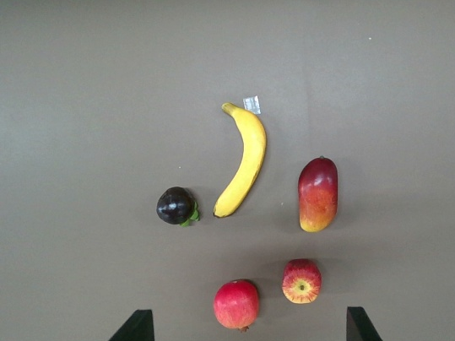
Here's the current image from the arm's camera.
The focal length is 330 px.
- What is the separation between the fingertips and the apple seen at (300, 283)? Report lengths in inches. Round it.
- 14in
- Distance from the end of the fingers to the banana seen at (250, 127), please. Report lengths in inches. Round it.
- 15in
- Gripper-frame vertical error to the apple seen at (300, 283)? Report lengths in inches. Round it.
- 4in down
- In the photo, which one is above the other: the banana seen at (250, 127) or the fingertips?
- the banana seen at (250, 127)
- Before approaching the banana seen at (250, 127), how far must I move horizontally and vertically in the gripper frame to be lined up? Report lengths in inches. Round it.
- 1in to the left; 5in up
